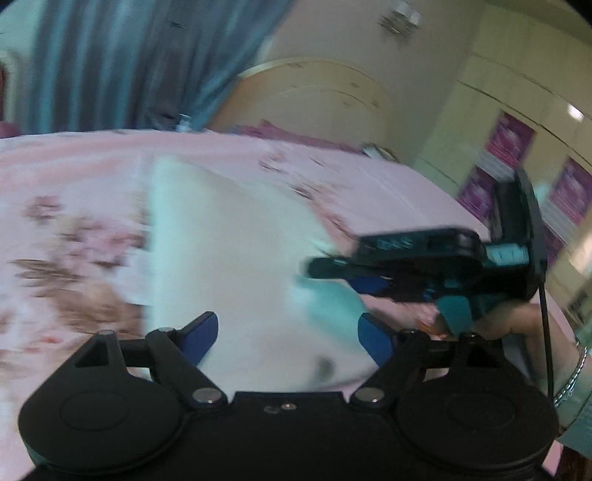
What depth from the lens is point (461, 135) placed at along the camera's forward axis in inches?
84.93

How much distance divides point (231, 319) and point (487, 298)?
19.4cm

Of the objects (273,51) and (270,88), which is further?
(270,88)

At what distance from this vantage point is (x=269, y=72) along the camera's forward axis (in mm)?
1401

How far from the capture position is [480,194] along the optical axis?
2093 millimetres

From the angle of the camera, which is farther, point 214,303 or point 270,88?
point 270,88

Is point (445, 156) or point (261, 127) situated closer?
point (261, 127)

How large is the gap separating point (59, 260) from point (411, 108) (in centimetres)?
263.6

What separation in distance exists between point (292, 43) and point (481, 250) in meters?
1.734

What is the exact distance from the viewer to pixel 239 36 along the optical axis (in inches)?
45.61

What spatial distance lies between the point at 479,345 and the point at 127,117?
158.6 centimetres

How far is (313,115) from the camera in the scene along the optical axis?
1732 mm

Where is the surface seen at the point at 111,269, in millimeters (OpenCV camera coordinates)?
(-149, 15, 195)

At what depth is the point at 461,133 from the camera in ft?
7.073

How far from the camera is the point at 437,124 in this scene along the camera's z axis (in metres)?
2.340

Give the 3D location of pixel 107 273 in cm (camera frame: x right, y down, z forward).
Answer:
(-15.0, 1.8, 19.1)

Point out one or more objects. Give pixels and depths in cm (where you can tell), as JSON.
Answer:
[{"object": "pink floral bedsheet", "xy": [74, 178], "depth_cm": 26.9}, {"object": "small cream-white garment", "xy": [229, 266]}, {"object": "cream headboard", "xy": [315, 96], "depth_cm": 163.7}]

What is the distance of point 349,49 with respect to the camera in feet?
4.912
